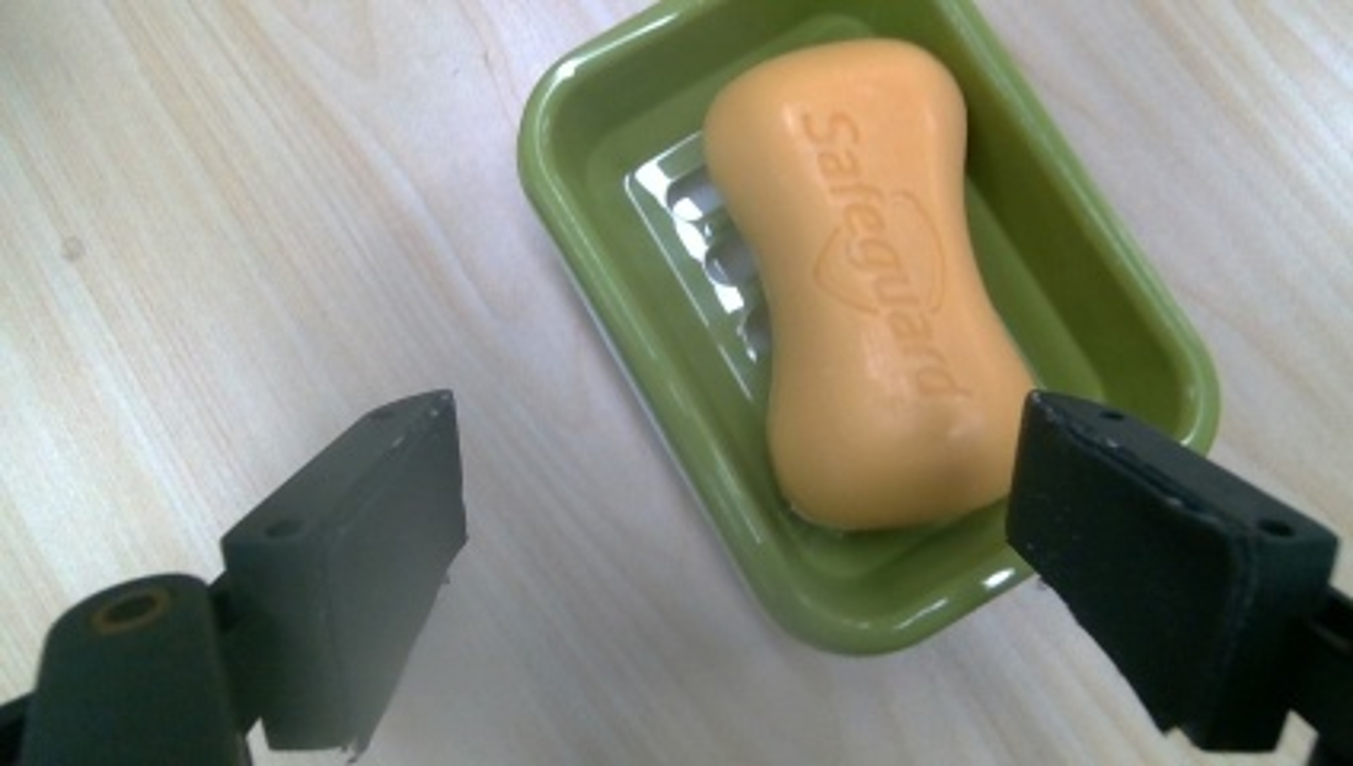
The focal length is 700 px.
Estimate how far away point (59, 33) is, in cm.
18.2
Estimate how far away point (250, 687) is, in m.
0.066
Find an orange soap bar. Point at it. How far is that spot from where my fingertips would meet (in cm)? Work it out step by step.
Where the fingertips would meet: pixel (730, 422), depth ≈ 11.2 cm
Orange soap bar: pixel (863, 288), depth ≈ 12.1 cm
Forward = object depth − fingertip depth = 12.1 − 11.2 = 0.9 cm
Right of the fingertips ≈ 2.4 cm
Down from the fingertips ≈ -2.3 cm
Distance = √(forward² + right² + down²) = √(0.9² + 2.4² + (-2.3)²) = 3.4 cm
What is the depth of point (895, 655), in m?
0.154
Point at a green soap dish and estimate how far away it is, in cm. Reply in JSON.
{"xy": [591, 145], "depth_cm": 14.9}
